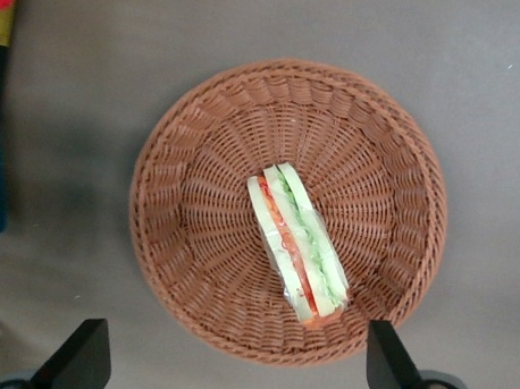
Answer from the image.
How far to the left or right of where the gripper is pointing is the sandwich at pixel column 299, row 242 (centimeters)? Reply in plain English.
Estimate: 3.4 centimetres right.

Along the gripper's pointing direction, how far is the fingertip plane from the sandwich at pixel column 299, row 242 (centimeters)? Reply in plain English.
That'd be 21.1 centimetres.

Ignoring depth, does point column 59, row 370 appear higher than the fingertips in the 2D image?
No.

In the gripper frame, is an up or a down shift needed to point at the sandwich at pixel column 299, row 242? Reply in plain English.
Move the gripper down.

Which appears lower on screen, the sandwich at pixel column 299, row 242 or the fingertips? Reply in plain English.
In the camera image, the fingertips appear lower than the sandwich at pixel column 299, row 242.

